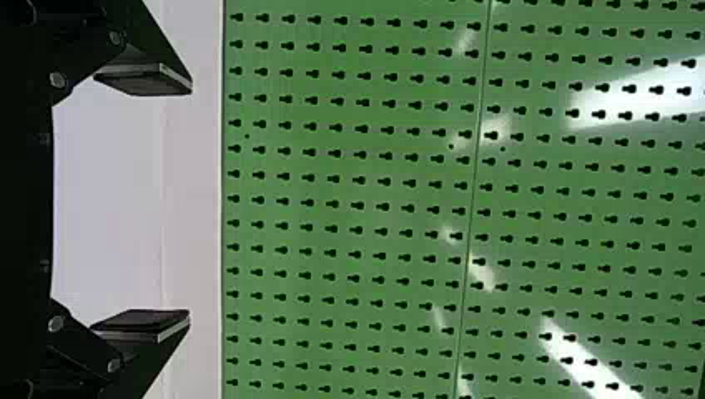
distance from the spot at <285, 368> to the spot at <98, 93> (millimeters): 608
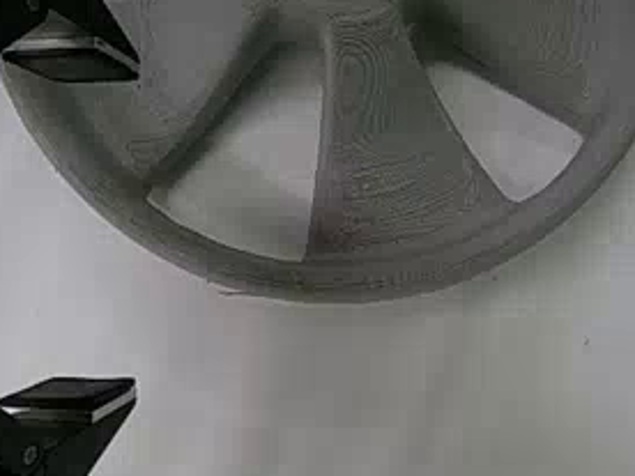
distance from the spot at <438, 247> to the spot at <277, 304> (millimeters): 84
